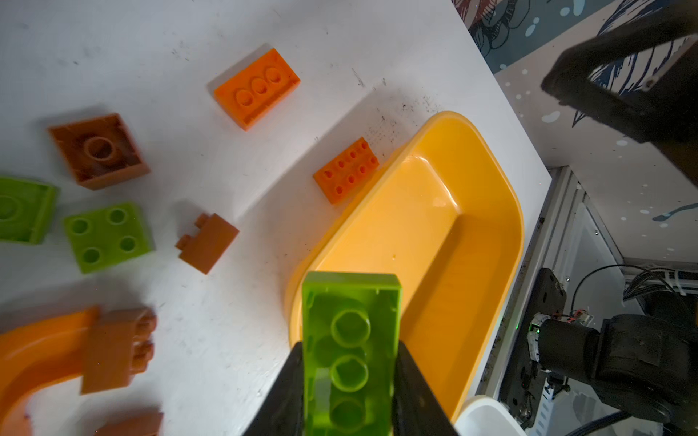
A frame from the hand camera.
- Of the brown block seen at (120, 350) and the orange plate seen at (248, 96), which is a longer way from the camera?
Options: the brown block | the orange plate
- the orange plate
